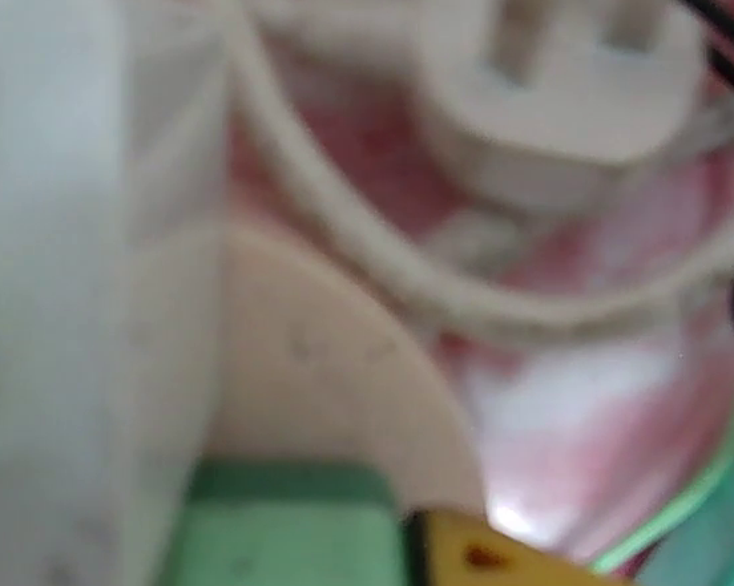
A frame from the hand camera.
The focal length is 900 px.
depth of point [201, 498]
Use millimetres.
Approximately 82 mm.
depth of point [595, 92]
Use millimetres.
Approximately 97 mm.
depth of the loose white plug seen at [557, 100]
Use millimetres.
Approximately 97 mm.
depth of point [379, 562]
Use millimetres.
Approximately 75 mm.
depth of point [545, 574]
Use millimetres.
Approximately 81 mm.
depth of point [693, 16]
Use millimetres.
Approximately 101 mm.
